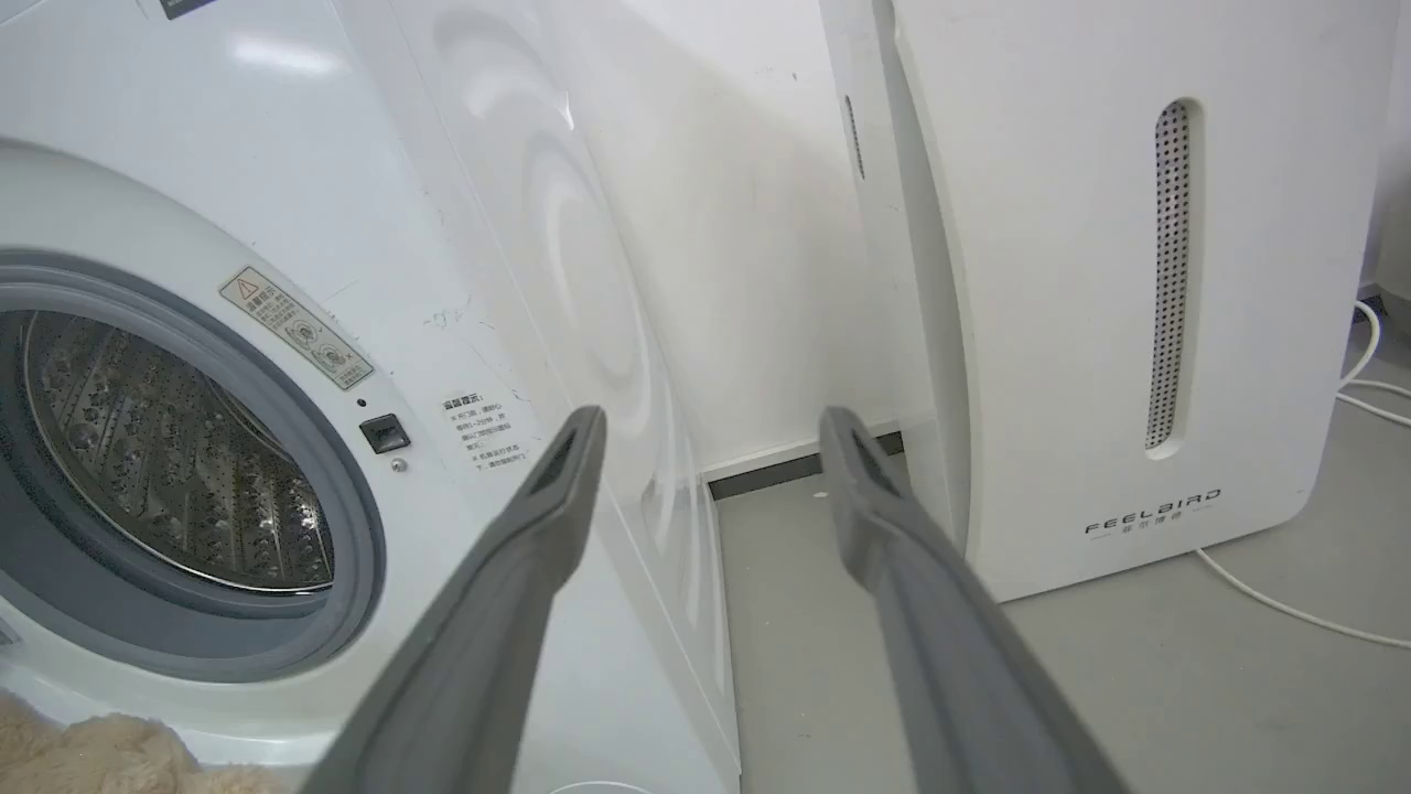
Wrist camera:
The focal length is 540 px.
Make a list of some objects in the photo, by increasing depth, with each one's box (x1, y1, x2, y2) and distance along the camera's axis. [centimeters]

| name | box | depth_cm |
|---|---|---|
| white washing machine | [0, 0, 740, 792] | 28.5 |
| white air purifier | [822, 0, 1399, 600] | 41.8 |

